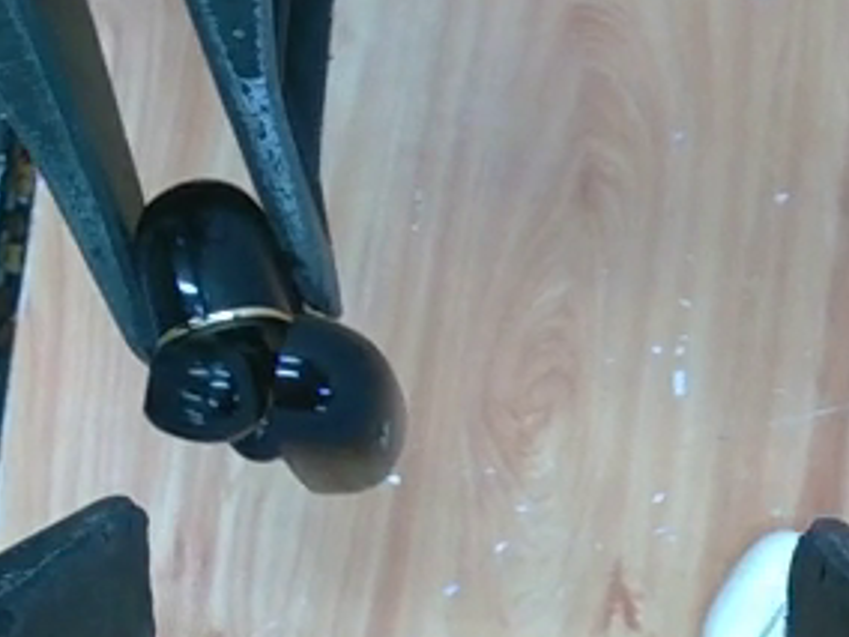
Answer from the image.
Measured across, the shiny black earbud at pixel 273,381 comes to 2.7 cm.
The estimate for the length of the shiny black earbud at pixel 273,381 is 5.2 cm.
